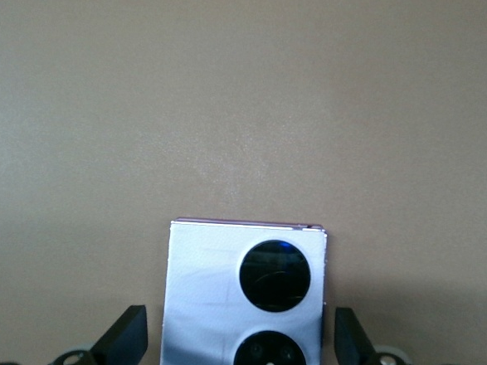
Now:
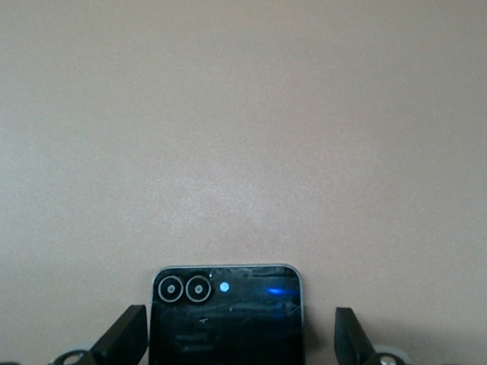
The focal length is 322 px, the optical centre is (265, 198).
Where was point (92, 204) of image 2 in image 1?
[45, 159]
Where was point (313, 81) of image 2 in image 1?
[267, 26]
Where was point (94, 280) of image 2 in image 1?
[50, 233]
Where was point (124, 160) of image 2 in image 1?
[74, 114]
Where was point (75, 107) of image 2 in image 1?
[25, 59]
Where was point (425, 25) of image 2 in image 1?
out of view
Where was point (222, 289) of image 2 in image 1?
moved
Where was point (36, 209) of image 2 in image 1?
out of view
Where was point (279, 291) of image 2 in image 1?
moved
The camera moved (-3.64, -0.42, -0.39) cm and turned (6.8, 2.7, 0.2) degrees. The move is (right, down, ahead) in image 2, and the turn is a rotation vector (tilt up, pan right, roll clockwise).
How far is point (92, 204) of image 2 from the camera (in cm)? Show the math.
In image 1: (45, 159)
Lens distortion: small
With the camera's turn undone = (45, 159) rotated by (-6.8, -2.7, -0.2) degrees = (24, 198)
Disparity in x = 24 − 92 = -68 px
Pixels from centre = 24 − 265 = -241 px
Depth = (focal length × move right − pixels from centre × move ahead) ÷ disparity = (322 × (-3.64) − (-241) × (-0.39)) ÷ (-68) = (-1172.08 − 93.99) ÷ (-68) = -1266.07 ÷ (-68) = 18.6 cm
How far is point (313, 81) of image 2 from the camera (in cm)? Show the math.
In image 1: (267, 26)
Lens distortion: small
With the camera's turn undone = (267, 26) rotated by (-6.8, -2.7, -0.2) degrees = (252, 72)
Disparity in x = 252 − 313 = -61 px
Pixels from centre = 252 − 265 = -13 px
Depth = (focal length × move right − pixels from centre × move ahead) ÷ disparity = (322 × (-3.64) − (-13) × (-0.39)) ÷ (-61) = (-1172.08 − 5.07) ÷ (-61) = -1177.15 ÷ (-61) = 19.3 cm
